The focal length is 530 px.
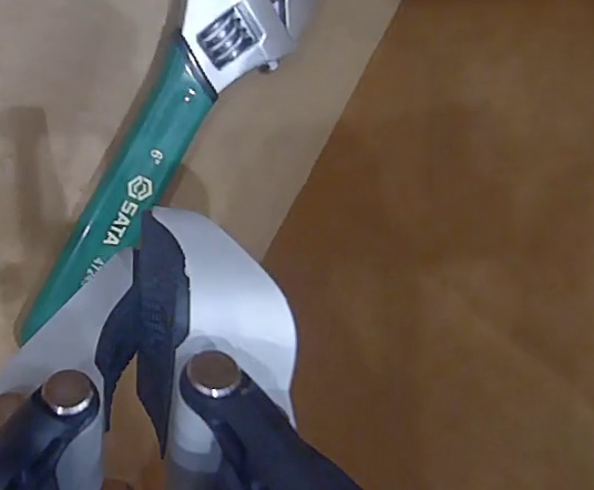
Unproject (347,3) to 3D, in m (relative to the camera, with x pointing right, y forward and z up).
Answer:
(0.014, 0.162, 0.069)

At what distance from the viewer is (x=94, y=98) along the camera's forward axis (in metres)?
0.141

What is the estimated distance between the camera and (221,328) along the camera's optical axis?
96mm

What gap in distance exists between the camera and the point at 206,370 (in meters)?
0.084

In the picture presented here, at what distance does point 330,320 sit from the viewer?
0.509 feet

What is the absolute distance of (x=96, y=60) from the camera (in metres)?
0.137

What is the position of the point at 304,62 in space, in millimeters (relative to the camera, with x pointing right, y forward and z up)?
(1, 164, 54)

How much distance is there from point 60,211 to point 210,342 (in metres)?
0.084

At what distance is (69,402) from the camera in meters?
0.076

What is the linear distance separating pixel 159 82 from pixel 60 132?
0.031m

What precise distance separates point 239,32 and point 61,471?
12.1 cm

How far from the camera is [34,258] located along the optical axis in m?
0.153

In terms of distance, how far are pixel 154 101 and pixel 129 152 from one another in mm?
16

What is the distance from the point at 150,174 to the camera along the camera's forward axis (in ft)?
0.507

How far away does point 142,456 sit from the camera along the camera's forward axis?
0.676 ft

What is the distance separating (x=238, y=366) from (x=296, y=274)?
0.088 metres

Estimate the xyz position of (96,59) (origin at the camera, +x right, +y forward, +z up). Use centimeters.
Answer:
(-5.4, 13.6, 5.0)
